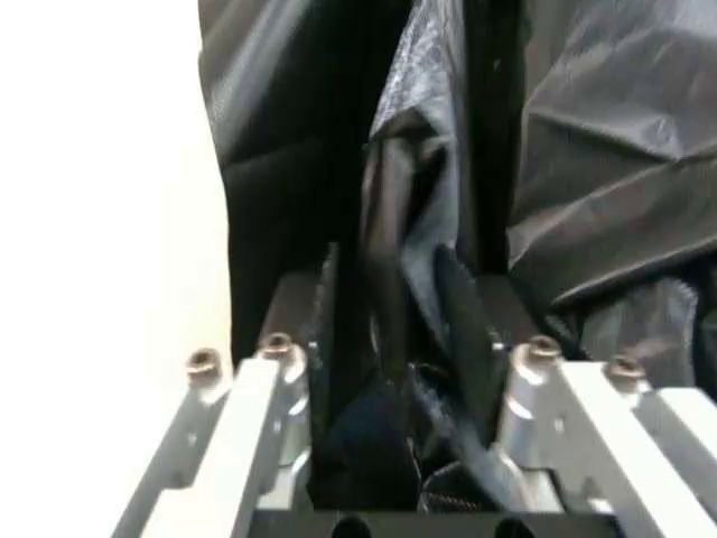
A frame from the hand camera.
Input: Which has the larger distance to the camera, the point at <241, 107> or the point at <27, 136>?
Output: The point at <27, 136> is deeper.
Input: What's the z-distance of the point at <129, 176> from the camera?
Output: The point at <129, 176> sits about 18.4 centimetres away.
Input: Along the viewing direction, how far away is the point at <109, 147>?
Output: Looks like 17.7 centimetres.
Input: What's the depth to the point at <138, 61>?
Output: The point at <138, 61> sits about 16.8 centimetres away.
